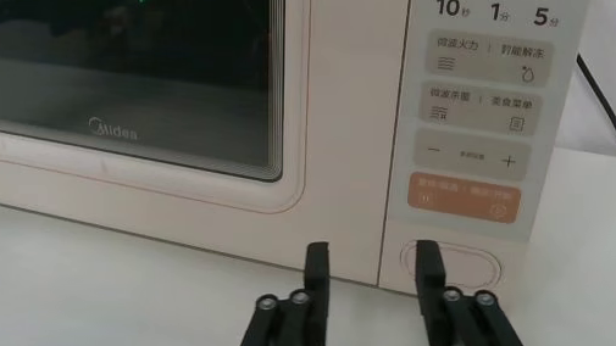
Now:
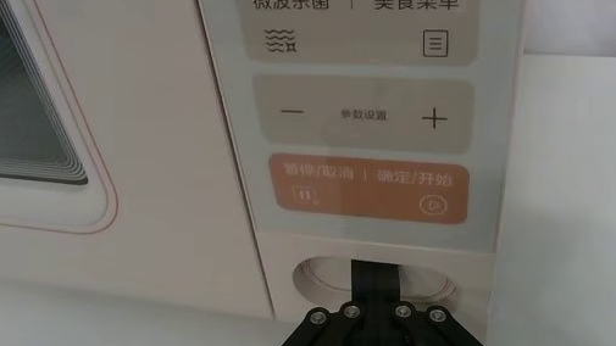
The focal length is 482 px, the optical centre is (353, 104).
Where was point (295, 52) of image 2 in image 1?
[444, 119]
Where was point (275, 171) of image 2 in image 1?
[412, 182]
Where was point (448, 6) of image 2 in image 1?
[526, 107]
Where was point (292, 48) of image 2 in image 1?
[443, 117]
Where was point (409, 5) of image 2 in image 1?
[507, 104]
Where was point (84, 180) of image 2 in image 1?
[276, 179]
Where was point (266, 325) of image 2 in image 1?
[362, 294]
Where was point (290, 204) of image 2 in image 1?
[415, 203]
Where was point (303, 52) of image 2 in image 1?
[448, 120]
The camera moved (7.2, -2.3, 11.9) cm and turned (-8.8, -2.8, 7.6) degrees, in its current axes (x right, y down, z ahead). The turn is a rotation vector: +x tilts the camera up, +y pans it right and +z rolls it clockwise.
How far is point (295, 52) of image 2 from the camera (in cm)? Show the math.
Same point in image 1: (444, 119)
Lens distortion: small
Corrected for the turn = (444, 119) rotated by (8.8, 2.8, -7.6) degrees = (466, 31)
Parallax in x = 466 - 295 = 171 px
Pixels from centre = 466 - 353 = 113 px
Depth = (focal length * move right - pixels from centre * move ahead) / parallax = (482 * 7.2 - 113 * 11.9) / 171 = (3470.4 - 1344.7) / 171 = 2125.7 / 171 = 12.4 cm
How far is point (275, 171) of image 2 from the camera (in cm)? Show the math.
Same point in image 1: (412, 182)
Lens distortion: small
Corrected for the turn = (412, 182) rotated by (8.8, 2.8, -7.6) degrees = (440, 98)
Parallax in x = 440 - 275 = 165 px
Pixels from centre = 440 - 353 = 87 px
Depth = (focal length * move right - pixels from centre * move ahead) / parallax = (482 * 7.2 - 87 * 11.9) / 165 = (3470.4 - 1035.3) / 165 = 2435.1 / 165 = 14.8 cm
